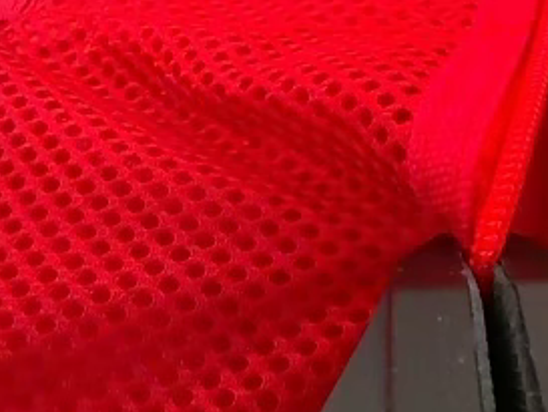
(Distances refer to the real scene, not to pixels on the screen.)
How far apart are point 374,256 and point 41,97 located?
0.065 meters

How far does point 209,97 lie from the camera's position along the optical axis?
123mm

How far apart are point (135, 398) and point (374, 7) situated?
0.237ft

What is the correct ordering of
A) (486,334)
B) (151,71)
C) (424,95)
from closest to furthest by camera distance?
(486,334) → (424,95) → (151,71)

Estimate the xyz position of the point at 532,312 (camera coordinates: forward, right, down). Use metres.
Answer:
(0.068, 0.023, 0.010)

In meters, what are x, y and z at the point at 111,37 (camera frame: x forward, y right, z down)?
(0.138, -0.027, -0.029)

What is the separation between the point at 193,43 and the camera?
13.0 centimetres

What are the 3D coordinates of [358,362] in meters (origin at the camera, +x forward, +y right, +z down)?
(0.069, 0.007, 0.014)

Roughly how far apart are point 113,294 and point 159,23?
5.0cm

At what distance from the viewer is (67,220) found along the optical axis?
120 millimetres

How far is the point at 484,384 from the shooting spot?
6.4 centimetres

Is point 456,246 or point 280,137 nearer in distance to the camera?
point 456,246

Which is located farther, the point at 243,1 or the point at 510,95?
the point at 243,1

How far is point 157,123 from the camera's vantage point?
12.7 centimetres

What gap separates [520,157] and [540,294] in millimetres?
24

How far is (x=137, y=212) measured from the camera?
0.387 feet

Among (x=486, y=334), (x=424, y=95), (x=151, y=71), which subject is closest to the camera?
(x=486, y=334)

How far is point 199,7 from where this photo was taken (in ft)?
0.456

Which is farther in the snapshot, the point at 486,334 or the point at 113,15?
the point at 113,15

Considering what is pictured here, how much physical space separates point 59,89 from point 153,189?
0.030 metres

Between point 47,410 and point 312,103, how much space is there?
5.4 centimetres

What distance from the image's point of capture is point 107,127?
128 mm

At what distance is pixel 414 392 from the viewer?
0.209 ft
